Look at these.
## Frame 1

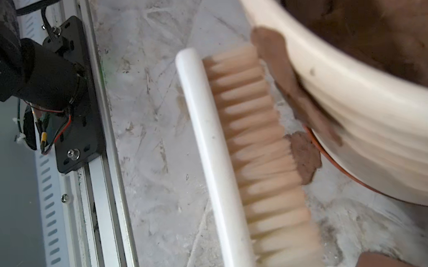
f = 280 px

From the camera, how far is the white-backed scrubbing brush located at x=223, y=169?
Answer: 0.088 metres
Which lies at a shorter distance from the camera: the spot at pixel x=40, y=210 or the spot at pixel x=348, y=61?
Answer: the spot at pixel x=348, y=61
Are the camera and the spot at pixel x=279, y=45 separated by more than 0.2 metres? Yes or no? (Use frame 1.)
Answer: no
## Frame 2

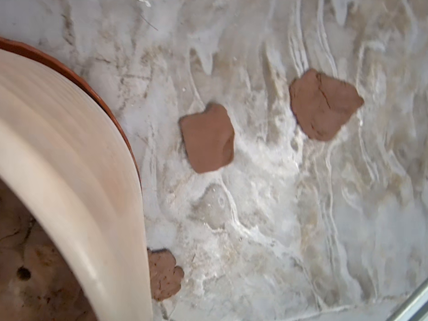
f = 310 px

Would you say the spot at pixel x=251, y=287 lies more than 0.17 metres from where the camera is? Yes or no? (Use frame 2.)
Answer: yes
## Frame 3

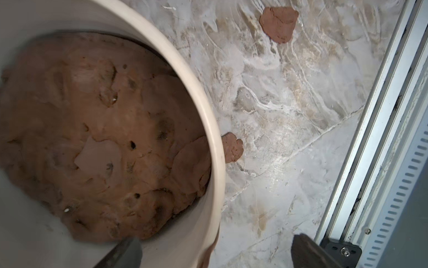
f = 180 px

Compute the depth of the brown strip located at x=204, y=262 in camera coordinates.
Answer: 0.114 metres
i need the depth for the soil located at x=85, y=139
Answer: 0.156 metres
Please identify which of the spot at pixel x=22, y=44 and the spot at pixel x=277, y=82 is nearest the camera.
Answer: the spot at pixel x=22, y=44
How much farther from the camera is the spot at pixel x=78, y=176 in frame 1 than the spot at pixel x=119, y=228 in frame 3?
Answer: 0.185 metres
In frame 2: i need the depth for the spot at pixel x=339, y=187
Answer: 0.266 metres
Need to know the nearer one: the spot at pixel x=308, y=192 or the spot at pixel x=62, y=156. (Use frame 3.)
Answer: the spot at pixel x=62, y=156
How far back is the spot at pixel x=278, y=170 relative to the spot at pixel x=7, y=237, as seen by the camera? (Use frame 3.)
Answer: 0.145 metres
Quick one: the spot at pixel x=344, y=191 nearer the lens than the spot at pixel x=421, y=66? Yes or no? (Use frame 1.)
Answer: no
